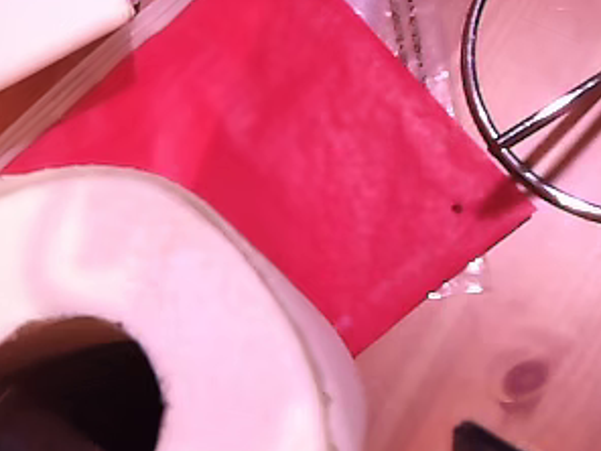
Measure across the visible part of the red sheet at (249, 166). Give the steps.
True size ≈ 15.5 cm
Edge pixels: (138, 47), (394, 322)
Apparent size = √((394 − 138)² + (322 − 47)²) = 376 px
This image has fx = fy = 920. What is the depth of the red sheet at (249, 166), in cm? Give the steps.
Distance from the camera = focal length × true size ÷ apparent size = 920 × 15.5 ÷ 376 = 37.9 cm
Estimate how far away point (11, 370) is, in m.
0.175
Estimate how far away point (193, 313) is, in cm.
15.4
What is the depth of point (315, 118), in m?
0.366
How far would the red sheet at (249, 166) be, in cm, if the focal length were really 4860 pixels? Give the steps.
Distance from the camera = focal length × true size ÷ apparent size = 4860 × 15.5 ÷ 376 = 200.3 cm
